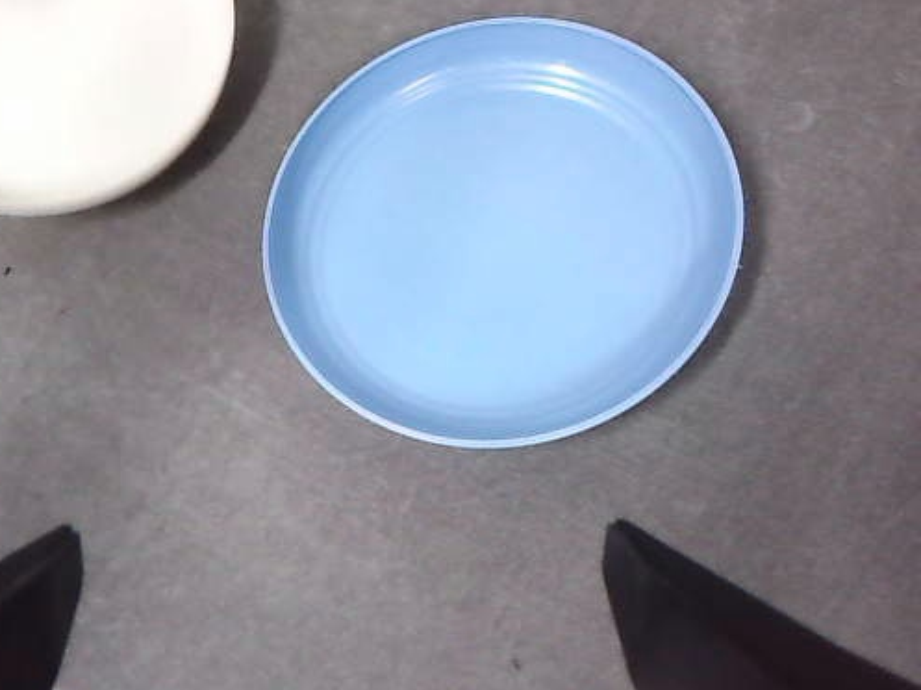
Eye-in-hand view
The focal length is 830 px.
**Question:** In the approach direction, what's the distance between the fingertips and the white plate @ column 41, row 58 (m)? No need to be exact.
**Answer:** Roughly 0.39 meters

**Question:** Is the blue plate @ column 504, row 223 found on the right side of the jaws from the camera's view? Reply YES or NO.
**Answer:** YES

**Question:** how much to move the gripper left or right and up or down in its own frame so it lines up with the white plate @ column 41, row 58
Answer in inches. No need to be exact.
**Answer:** Left by 7 inches and up by 2 inches

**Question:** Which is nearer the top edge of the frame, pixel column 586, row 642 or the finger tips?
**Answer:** The finger tips

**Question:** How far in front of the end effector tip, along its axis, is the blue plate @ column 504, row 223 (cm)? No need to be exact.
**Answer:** Roughly 26 centimeters

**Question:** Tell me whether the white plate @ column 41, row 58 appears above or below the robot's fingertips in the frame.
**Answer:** Above

